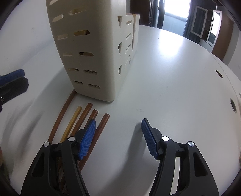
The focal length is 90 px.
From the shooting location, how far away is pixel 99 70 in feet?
0.302

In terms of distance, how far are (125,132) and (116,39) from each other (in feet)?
0.346

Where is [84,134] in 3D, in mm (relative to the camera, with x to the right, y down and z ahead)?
(-35, 34, 80)

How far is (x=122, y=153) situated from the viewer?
0.311ft

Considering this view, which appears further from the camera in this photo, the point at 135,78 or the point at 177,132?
the point at 135,78

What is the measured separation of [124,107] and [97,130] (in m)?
0.051

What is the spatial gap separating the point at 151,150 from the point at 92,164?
2.74 inches

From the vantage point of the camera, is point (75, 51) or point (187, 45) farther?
point (187, 45)

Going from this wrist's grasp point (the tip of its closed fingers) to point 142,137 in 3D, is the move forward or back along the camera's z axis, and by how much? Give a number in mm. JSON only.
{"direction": "back", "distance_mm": 22}

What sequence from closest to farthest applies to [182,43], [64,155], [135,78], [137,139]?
[64,155] < [137,139] < [135,78] < [182,43]

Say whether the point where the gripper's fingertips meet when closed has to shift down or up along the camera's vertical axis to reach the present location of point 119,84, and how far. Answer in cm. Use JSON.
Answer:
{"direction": "up", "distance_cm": 5.7}

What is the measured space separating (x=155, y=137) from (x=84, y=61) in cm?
10.3

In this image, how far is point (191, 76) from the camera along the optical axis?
18.4 centimetres

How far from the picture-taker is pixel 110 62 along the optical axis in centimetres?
8.5

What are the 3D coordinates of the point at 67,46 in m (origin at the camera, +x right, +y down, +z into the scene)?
(-0.054, -0.053, 0.072)

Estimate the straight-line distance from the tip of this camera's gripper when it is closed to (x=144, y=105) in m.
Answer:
0.043

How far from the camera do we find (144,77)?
17.1cm

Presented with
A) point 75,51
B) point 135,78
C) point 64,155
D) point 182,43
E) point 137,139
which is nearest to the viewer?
point 64,155

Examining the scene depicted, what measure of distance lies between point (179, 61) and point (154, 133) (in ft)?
0.823

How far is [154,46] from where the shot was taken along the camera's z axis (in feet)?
0.892

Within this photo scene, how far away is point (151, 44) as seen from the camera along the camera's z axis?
275mm

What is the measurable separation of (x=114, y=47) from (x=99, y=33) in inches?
0.92

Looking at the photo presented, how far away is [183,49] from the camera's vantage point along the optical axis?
297 millimetres

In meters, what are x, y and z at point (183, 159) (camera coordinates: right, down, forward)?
(0.055, 0.053, 0.053)

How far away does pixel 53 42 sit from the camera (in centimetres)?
39.2

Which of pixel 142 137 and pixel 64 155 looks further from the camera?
pixel 142 137

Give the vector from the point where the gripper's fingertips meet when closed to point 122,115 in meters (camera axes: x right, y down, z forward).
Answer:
(0.001, -0.013, -0.005)
